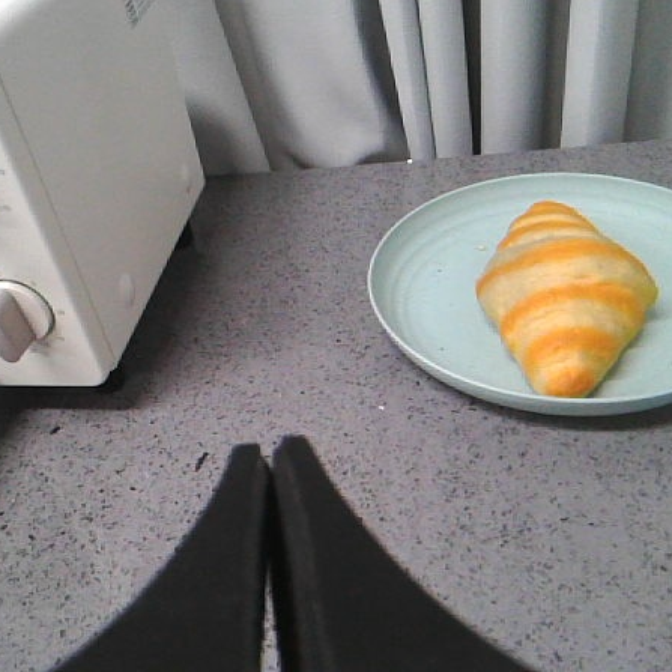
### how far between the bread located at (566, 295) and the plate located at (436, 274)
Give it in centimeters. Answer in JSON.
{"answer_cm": 10.5}

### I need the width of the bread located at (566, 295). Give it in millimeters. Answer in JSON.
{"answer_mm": 78}

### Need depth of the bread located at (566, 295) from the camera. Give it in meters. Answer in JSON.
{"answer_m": 0.348}

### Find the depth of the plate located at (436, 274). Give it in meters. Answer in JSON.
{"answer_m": 0.445}

